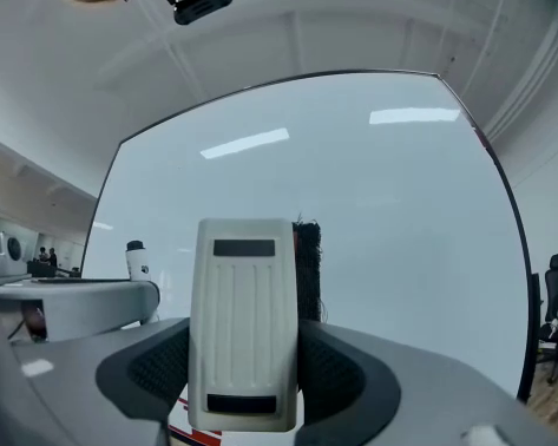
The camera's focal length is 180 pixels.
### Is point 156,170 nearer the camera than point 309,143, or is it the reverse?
Point 309,143.

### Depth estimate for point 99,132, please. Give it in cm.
About 130.0cm from the camera.

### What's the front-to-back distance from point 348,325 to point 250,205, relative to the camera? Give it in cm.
I'd say 10.1cm.

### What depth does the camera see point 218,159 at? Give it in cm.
Around 41.1cm.

